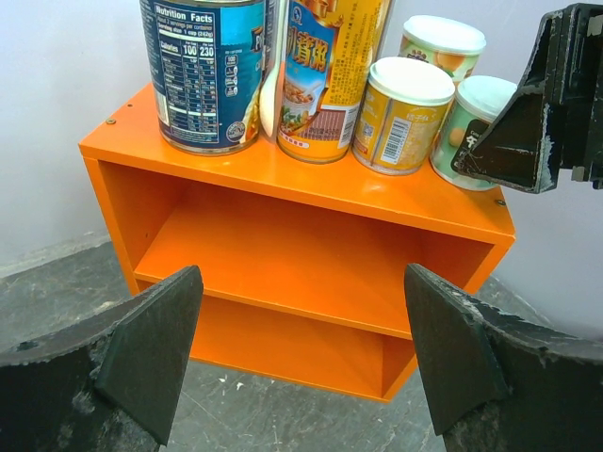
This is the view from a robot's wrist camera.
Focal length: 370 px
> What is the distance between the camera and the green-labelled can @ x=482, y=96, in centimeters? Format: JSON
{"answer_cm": 27.4}
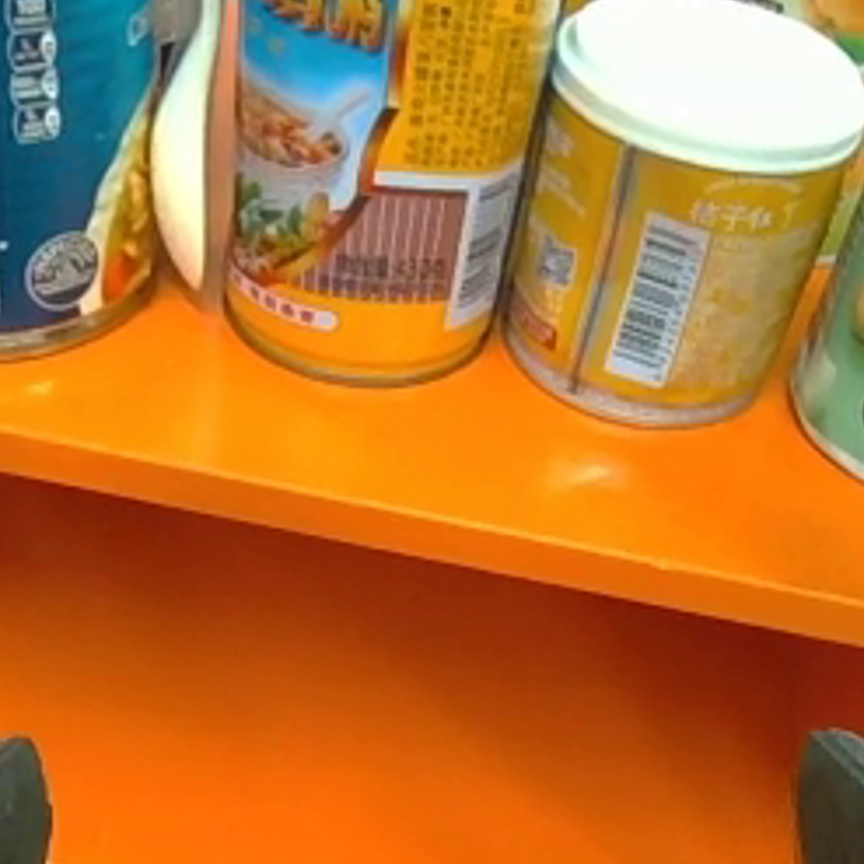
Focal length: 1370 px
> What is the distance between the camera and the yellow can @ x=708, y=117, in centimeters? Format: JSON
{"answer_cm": 26.1}
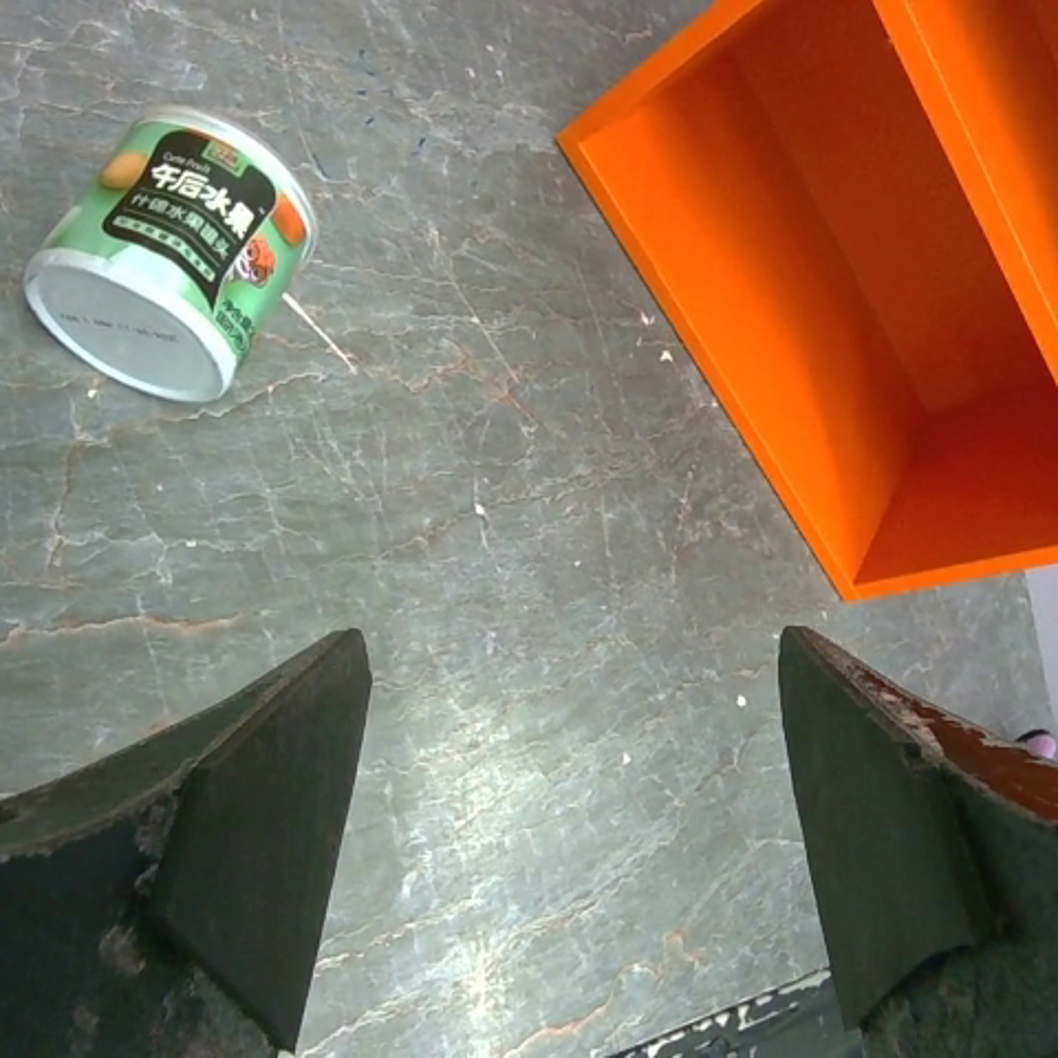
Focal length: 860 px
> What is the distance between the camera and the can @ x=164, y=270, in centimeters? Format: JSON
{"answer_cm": 24.5}
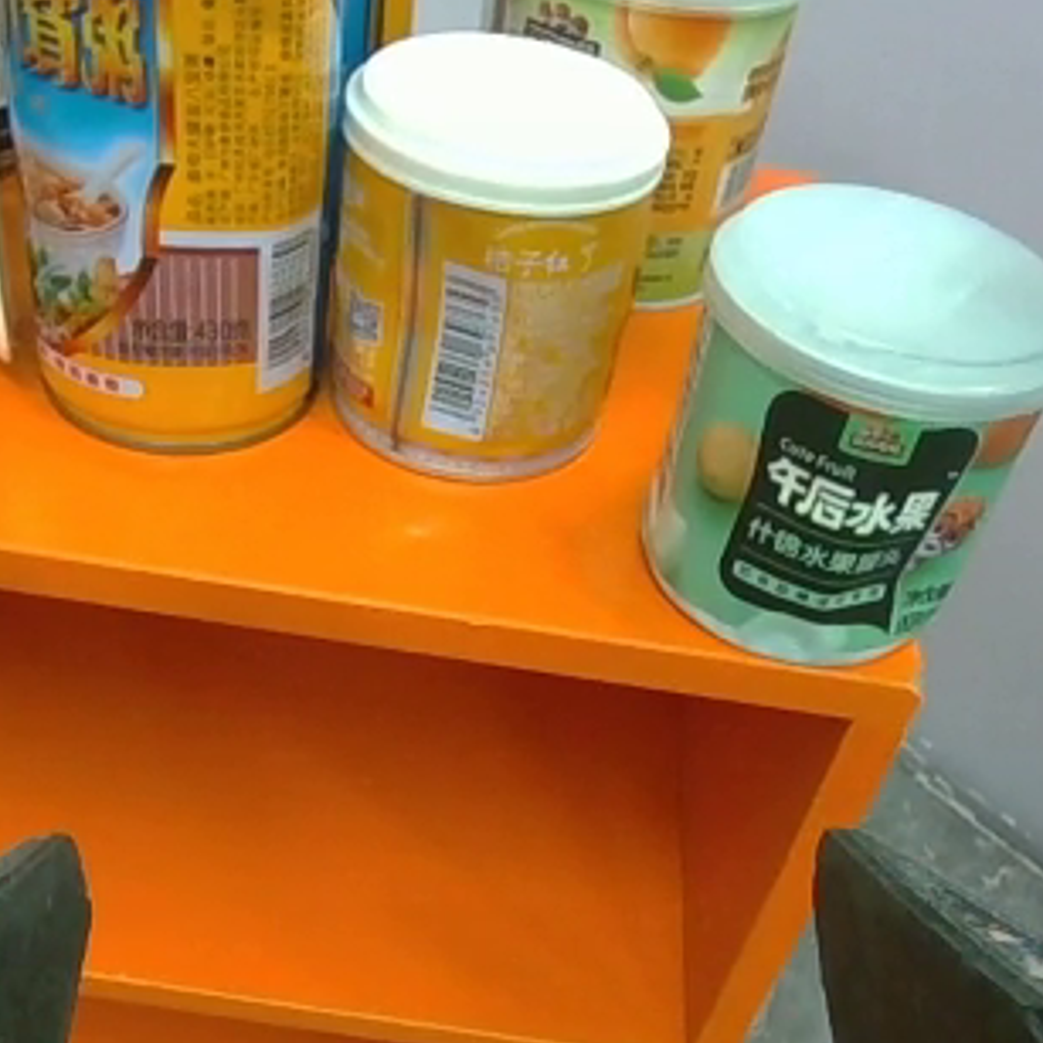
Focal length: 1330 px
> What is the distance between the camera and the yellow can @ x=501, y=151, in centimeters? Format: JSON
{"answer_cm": 24.9}
